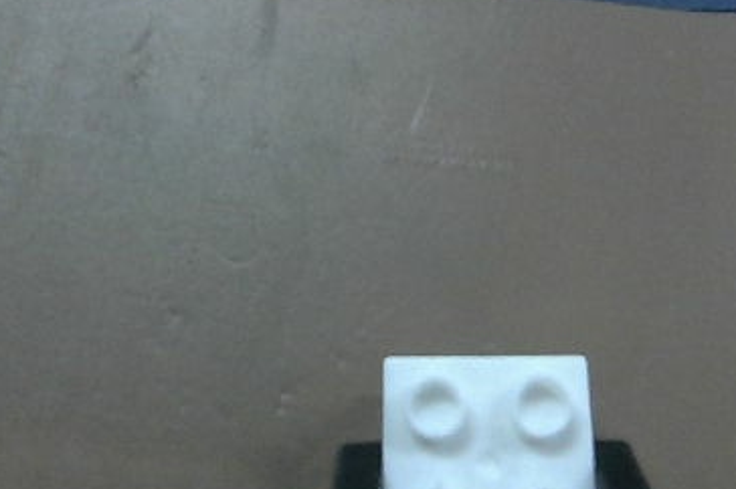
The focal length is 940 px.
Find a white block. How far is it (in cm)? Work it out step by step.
Position in the image: (488, 437)
Endpoints: (384, 468), (594, 466)
Size in pixels = sqrt((594 - 384)**2 + (468 - 466)**2) = 210 px
Physical size ~ 3.1 cm
Distance = focal length * physical size / size in pixels = 940 * 3.1 / 210 = 13.9 cm
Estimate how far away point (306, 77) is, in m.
0.192
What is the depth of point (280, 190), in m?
0.184
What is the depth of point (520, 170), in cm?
18.6
